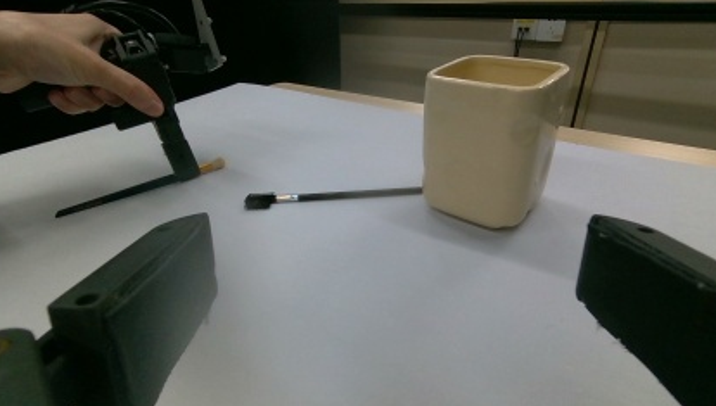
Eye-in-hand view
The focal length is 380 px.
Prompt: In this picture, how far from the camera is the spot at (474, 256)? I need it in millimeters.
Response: 264

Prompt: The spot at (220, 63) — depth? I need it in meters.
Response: 0.371

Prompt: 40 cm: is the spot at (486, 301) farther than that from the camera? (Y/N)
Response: N

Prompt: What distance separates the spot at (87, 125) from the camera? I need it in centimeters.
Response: 79.9

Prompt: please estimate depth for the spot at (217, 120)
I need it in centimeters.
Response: 54.5

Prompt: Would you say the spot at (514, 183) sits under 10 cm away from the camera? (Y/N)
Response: N

